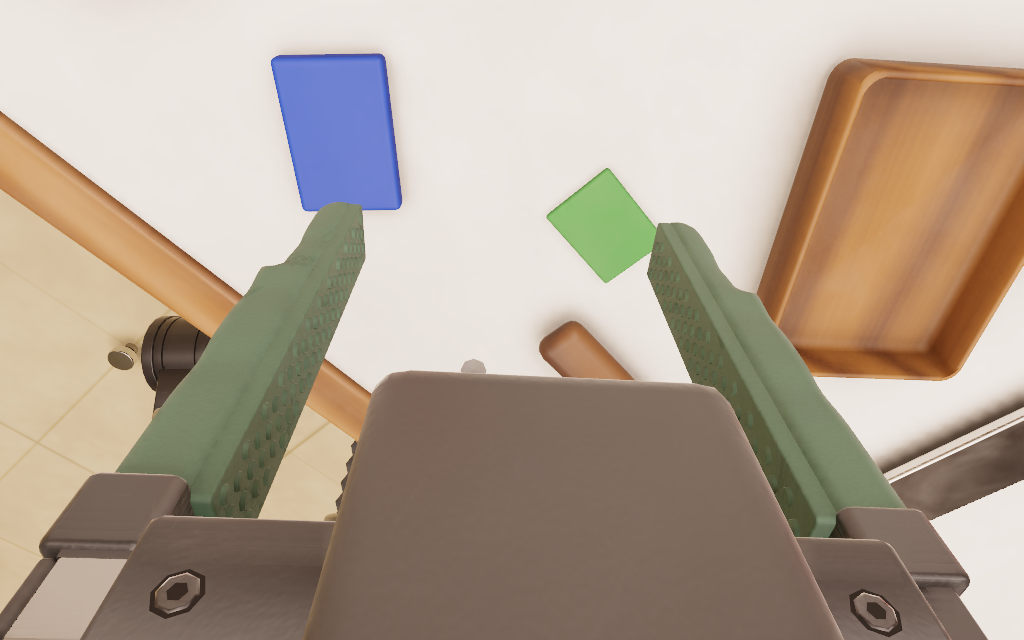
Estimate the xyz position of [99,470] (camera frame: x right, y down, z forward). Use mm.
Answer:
(-1100, 401, 1577)

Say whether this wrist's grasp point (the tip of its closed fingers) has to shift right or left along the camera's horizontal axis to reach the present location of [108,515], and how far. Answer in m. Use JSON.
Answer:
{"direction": "left", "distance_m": 0.047}

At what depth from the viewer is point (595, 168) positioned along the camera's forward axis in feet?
1.08

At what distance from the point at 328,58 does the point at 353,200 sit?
0.237 ft

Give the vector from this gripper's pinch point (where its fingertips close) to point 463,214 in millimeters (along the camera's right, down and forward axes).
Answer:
(-28, -39, 177)

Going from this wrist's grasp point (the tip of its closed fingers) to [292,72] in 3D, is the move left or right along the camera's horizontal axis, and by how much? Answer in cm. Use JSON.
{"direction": "left", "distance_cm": 10.7}

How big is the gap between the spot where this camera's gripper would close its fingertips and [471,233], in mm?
187

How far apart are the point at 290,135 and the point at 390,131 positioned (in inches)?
2.02

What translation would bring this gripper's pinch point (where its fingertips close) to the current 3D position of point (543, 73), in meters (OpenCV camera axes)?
(0.017, -0.104, 0.136)

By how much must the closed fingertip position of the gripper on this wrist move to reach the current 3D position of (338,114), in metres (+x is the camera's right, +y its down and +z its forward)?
(-0.087, -0.082, 0.133)

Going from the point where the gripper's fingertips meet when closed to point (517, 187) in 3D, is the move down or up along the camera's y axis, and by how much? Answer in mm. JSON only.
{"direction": "up", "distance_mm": 53}

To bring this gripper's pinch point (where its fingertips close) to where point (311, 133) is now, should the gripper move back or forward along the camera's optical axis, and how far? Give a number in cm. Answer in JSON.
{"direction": "forward", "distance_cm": 13.8}

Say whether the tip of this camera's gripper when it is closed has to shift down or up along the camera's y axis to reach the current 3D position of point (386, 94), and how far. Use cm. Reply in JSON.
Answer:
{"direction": "up", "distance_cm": 9.1}

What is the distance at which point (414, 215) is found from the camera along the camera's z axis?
0.34 meters

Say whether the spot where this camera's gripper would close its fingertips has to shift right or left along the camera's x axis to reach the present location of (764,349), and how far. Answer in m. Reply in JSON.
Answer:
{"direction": "right", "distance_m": 0.049}

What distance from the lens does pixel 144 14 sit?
0.933 ft

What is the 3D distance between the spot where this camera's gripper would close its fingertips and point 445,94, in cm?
17.2

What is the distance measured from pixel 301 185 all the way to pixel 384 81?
0.240ft

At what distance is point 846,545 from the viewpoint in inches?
2.56

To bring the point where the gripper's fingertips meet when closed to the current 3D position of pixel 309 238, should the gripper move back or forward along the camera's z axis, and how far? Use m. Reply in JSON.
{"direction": "back", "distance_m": 0.026}
